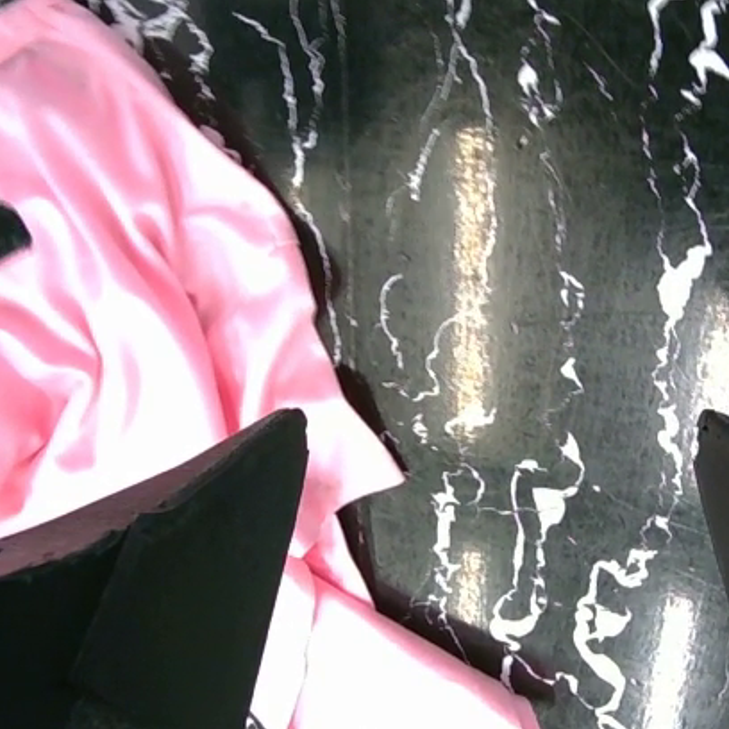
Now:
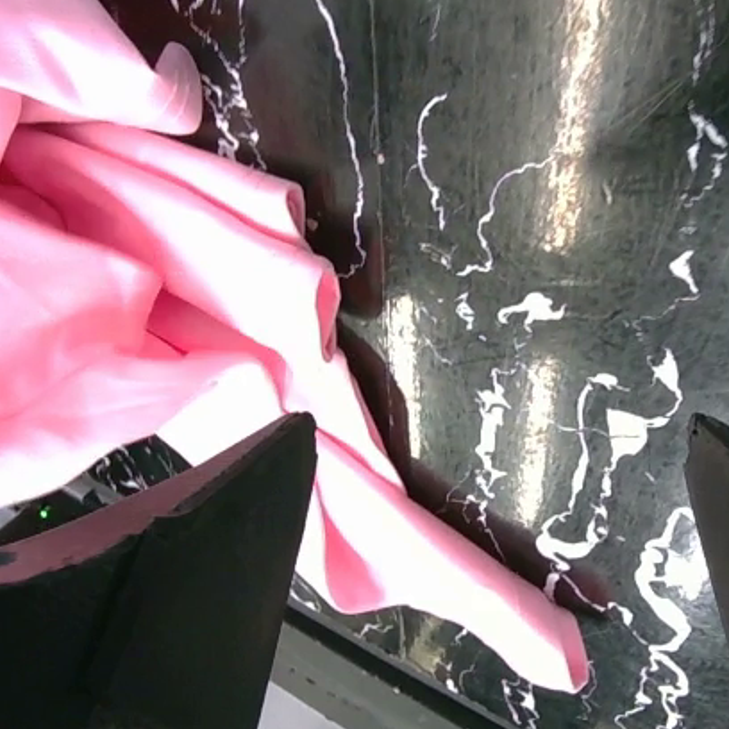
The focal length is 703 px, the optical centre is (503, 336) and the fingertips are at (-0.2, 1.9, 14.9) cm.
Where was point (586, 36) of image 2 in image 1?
[490, 231]
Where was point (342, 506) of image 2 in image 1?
[319, 634]
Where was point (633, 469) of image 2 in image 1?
[558, 536]
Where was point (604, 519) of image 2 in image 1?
[543, 588]
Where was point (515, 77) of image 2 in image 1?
[448, 260]
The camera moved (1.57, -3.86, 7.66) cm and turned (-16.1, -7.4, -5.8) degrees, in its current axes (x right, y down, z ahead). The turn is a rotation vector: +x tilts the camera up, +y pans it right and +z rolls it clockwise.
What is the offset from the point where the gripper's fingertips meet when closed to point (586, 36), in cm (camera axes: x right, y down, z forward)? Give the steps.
Same point in image 1: (490, 231)
Lens distortion: small
With the camera's turn undone = (490, 231) rotated by (16.1, 7.4, 5.8) degrees = (607, 17)
Parallax in x = 607 − 586 = 21 px
Pixels from centre = 607 − 503 = 104 px
Depth = (focal length × move right − pixels from centre × move ahead) ÷ parallax = (703 × 1.57 − 104 × 7.66) ÷ 21 = (1103.71 − 796.64) ÷ 21 = 307.07 ÷ 21 = 14.6 cm
Right of the camera = (x − centre x) × depth ÷ focal length = (586 − 503) × 14.6 ÷ 703 = 1.7 cm
Down from the camera = (y − centre y) × depth ÷ focal length = (36 − 336) × 14.6 ÷ 703 = -6.2 cm
Offset = (right, down, depth) − fingertips = (1.7, -6.2, 14.6) − (-0.2, 1.9, 14.9) = (1.9, -8.1, -0.3) cm
Would closing now pinch that exact spot? no
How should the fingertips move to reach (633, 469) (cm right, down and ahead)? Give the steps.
Same point in image 1: (558, 536)
Lens distortion: small
With the camera's turn undone = (558, 536) rotated by (16.1, 7.4, 5.8) degrees = (637, 344)
Parallax in y = 344 − 469 = -125 px
Pixels from centre = 344 − 336 = 8 px
Depth = (focal length × move down − pixels from centre × move ahead) ÷ parallax = (703 × (-3.86) − 8 × 7.66) ÷ (-125) = (-2713.58 − 61.28) ÷ (-125) = -2774.86 ÷ (-125) = 22.2 cm
Right of the camera = (x − centre x) × depth ÷ focal length = (633 − 503) × 22.2 ÷ 703 = 4.1 cm
Down from the camera = (y − centre y) × depth ÷ focal length = (469 − 336) × 22.2 ÷ 703 = 4.2 cm
Offset = (right, down, depth) − fingertips = (4.1, 4.2, 22.2) − (-0.2, 1.9, 14.9) = (4.3, 2.3, 7.3) cm
Would closing now pinch that exact spot? no
